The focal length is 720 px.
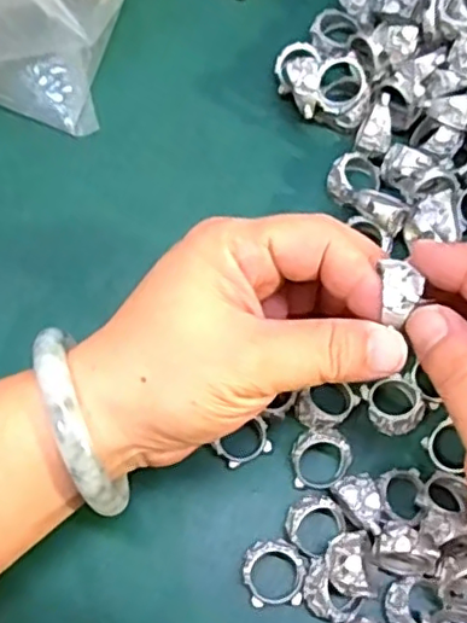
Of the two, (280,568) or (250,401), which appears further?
(280,568)

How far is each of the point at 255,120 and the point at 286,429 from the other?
6.05 inches

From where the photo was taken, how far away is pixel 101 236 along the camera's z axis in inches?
13.21

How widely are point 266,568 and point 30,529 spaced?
9.5 centimetres

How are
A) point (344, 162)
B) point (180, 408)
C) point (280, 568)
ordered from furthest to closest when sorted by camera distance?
point (344, 162) > point (280, 568) > point (180, 408)

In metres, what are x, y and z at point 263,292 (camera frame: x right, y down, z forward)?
(0.011, -0.006, 0.251)

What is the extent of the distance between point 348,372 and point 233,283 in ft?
0.154

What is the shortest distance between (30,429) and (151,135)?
0.177m

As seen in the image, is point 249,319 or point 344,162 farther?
point 344,162

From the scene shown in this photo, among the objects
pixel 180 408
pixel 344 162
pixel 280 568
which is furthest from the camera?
pixel 344 162

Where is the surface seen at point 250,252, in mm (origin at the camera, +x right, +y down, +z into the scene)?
(6, -18, 237)

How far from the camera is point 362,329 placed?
232 mm

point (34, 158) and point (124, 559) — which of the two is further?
point (34, 158)

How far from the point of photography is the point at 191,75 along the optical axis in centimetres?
37.0

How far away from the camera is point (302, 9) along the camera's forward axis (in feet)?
1.255

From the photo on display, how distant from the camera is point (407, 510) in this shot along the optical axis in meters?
0.290

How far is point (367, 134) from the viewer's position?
333mm

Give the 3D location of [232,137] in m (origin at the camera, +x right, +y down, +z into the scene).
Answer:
(0.000, -0.083, 0.357)

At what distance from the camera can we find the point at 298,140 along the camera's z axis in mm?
354

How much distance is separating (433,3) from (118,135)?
15.5 centimetres

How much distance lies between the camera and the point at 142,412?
22.5 cm

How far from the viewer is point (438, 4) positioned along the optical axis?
336 millimetres

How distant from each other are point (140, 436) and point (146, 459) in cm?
1.8
